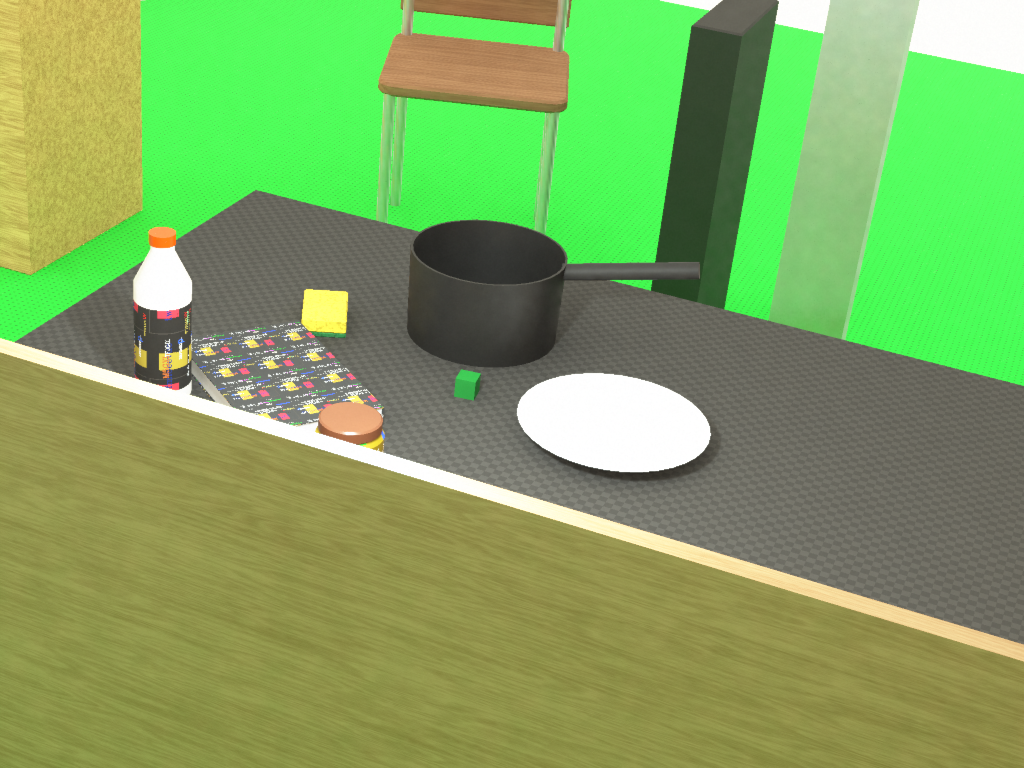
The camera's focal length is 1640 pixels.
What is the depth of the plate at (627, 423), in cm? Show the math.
Physical span ≈ 22.5 cm
Opposite edges: (518, 410), (709, 434)
Span in the image = √((709 − 518)² + (434 − 410)²) = 193 px
Distance from the camera = focal length × physical span / span in the image = 1640 × 22.5 / 193 = 191.2 cm
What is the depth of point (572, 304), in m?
2.232
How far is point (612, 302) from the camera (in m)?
2.250
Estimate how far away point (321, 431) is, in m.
1.709
